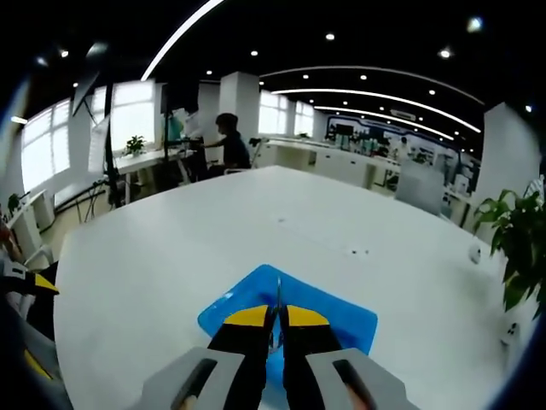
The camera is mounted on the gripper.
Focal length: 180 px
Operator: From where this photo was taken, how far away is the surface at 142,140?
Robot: 211.1 cm from the camera.
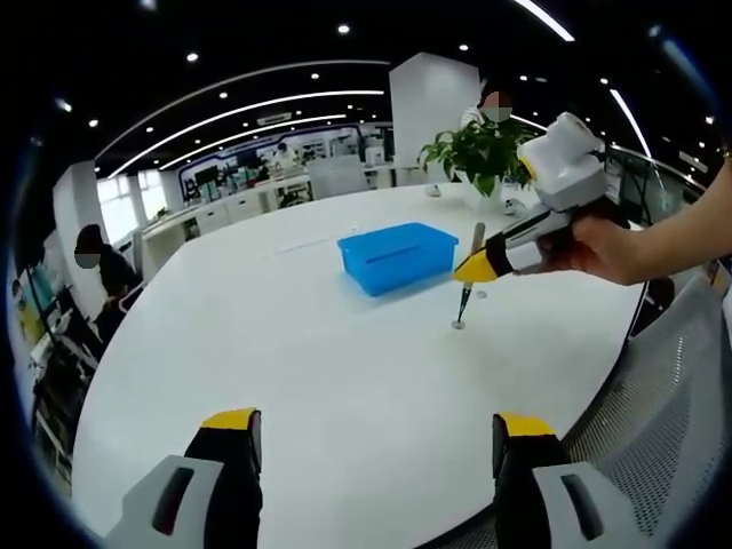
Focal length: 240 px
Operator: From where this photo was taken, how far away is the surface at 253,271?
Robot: 45.9 cm from the camera.
